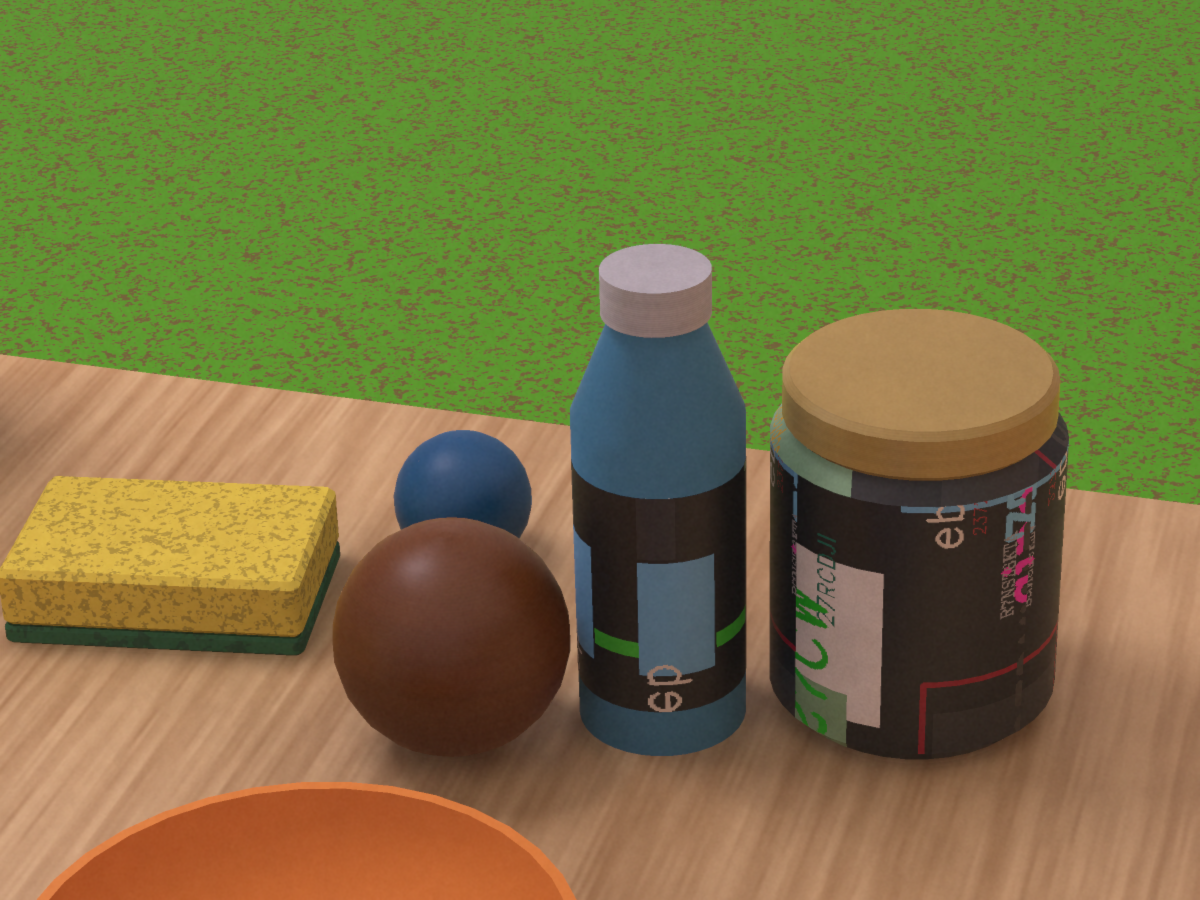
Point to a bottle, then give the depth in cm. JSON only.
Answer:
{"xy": [659, 513], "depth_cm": 80.6}

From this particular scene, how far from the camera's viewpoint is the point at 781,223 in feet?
9.15

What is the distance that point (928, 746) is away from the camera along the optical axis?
0.83 metres

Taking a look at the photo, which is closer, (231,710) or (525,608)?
(525,608)

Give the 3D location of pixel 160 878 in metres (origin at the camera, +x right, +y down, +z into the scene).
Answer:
(-0.112, 0.109, 0.766)

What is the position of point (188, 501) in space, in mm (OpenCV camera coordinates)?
(-127, 16, 926)

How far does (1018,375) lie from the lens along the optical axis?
814mm

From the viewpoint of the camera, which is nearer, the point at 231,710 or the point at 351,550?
the point at 231,710

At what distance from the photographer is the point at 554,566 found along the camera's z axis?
93.5 cm

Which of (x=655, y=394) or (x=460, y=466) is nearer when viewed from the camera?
(x=655, y=394)

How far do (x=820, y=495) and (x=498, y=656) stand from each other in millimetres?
97

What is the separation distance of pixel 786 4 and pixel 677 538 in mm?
2526

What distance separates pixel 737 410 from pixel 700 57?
2.38 meters

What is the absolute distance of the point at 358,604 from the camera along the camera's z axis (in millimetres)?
820

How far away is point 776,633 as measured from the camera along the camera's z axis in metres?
0.85

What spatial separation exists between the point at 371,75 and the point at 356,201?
0.31 metres

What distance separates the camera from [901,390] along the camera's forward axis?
80.8 cm

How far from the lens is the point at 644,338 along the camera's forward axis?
2.602ft

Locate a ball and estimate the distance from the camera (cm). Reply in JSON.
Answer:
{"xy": [464, 482], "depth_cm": 91.0}
